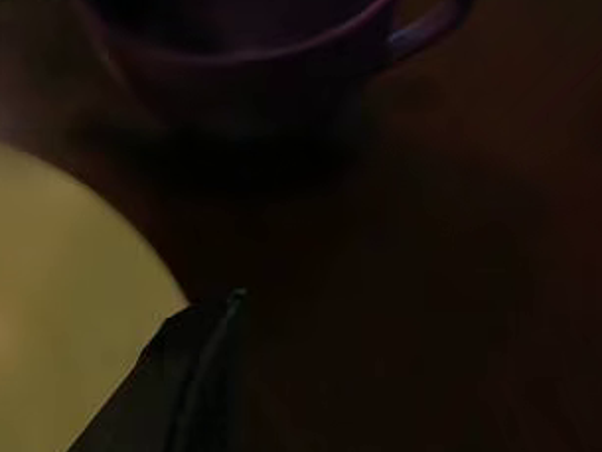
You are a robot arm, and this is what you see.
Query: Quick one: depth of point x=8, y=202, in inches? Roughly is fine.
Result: ~8 inches
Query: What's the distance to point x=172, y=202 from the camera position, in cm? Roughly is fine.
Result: ~25 centimeters
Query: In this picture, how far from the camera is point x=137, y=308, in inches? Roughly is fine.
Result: ~8 inches
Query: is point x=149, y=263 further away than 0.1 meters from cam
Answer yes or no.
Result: yes
